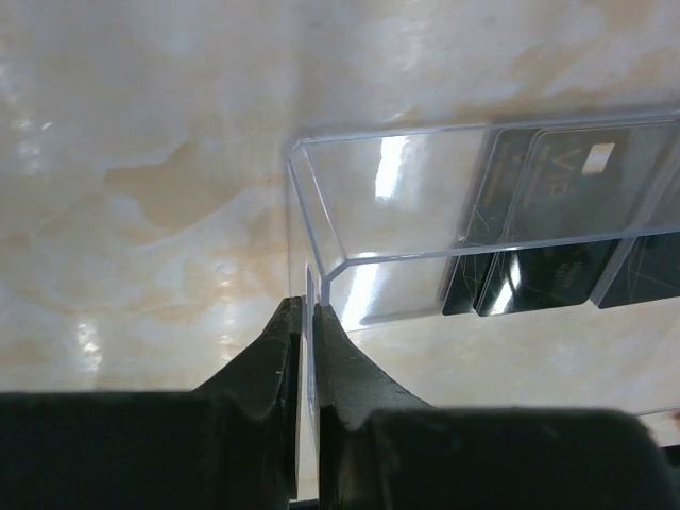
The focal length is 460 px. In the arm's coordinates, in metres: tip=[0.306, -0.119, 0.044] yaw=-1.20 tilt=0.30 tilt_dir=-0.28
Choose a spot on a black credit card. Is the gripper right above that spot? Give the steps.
Black credit card: pixel (541, 278)
Where the gripper would land: (291, 258)
Gap right in the picture ≈ 0.102 m
Gap up in the picture ≈ -0.015 m
Picture right, in the arm's axes = (cos(yaw), sin(yaw)) = (cos(-1.20), sin(-1.20)) = (0.362, -0.932)
Picture up, in the arm's axes = (-sin(yaw), cos(yaw)) = (0.932, 0.362)
Move = gap right × picture right + gap up × picture up = 0.102 × (0.362, -0.932) + (-0.015) × (0.932, 0.362) = (0.023, -0.100) m
New position = tip + move = (0.306, -0.119) + (0.023, -0.100) = (0.329, -0.219) m
Length of the move = √(0.023² + (-0.100)²) = 0.103 m
Lined up (within 0.02 m)? 0.103 ≥ 0.02, so no
